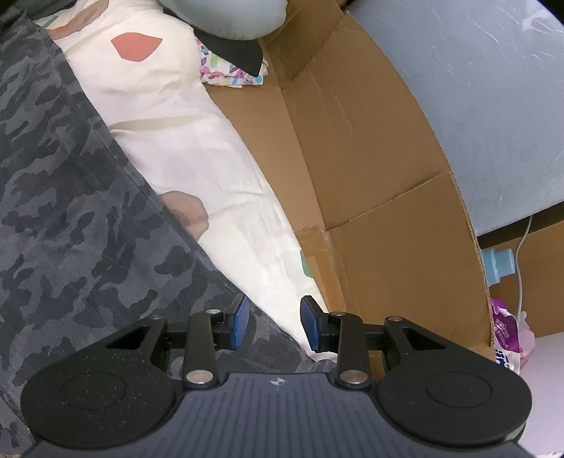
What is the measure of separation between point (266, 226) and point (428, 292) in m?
0.241

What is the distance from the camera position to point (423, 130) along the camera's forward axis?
1.017ft

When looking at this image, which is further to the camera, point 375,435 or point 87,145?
point 87,145

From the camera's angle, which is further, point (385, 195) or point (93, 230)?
point (385, 195)

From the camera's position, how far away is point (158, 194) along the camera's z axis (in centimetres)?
25.3

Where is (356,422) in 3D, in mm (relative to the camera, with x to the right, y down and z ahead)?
(16, 37, 40)

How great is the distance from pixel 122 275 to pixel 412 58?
0.584m

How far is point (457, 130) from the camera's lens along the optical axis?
13.01 inches

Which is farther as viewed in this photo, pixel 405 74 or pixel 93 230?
pixel 405 74

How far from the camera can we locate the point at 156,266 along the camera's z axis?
0.233 metres

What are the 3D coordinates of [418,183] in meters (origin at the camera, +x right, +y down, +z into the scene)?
(0.202, -0.071, 0.324)

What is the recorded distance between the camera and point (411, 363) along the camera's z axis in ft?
0.182

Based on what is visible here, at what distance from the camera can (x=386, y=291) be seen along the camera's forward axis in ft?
1.195

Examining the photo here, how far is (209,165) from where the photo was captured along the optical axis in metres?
0.298

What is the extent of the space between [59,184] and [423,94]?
0.560m

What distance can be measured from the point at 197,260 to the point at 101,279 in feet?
0.330

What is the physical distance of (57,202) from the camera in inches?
7.32

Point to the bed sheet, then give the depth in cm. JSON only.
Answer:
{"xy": [197, 155], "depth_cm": 29.4}
